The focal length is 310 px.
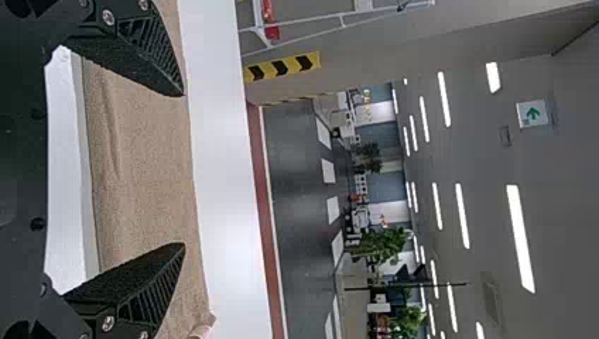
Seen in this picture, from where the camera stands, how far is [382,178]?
359.53 inches

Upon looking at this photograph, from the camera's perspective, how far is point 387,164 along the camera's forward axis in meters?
9.088

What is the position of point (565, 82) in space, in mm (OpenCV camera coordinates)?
(2142, -701, 2489)

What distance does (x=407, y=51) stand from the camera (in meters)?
2.246

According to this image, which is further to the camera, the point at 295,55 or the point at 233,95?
the point at 295,55

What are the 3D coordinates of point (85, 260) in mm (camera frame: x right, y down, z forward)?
(-203, 86, 282)

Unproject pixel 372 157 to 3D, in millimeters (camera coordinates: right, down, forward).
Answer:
(2032, -320, 9163)

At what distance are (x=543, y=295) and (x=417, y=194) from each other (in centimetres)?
559.9

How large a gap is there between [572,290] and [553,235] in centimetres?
49.8

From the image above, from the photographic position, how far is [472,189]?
5.261 meters

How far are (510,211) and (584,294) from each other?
125.4 cm

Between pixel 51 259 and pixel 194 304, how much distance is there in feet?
0.693

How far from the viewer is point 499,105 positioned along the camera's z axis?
377.1 cm

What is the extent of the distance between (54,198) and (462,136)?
5.974 m

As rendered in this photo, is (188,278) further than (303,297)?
No

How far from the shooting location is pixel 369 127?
9.197 meters

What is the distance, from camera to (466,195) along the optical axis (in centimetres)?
560.6

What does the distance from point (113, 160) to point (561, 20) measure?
2738mm

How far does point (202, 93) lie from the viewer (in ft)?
1.722

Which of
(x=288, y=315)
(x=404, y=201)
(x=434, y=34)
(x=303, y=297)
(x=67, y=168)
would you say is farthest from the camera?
(x=404, y=201)

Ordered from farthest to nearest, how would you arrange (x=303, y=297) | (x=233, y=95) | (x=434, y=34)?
(x=303, y=297), (x=434, y=34), (x=233, y=95)

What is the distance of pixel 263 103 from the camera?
10.037ft

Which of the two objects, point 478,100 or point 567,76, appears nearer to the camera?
point 567,76
